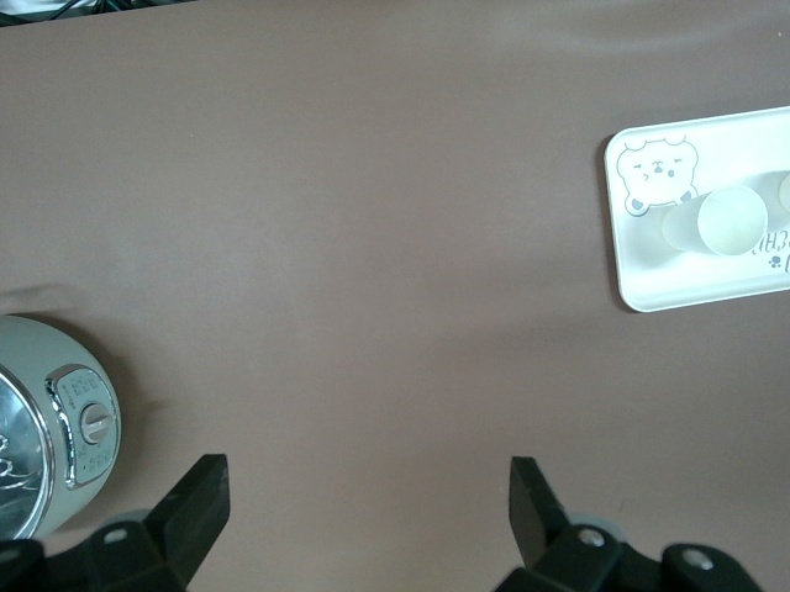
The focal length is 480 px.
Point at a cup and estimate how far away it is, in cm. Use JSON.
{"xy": [722, 222], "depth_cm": 51.2}
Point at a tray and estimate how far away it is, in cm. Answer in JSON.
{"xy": [664, 165], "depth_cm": 57.8}
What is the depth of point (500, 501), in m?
0.60
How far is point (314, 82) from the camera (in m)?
0.55
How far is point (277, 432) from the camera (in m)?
0.58
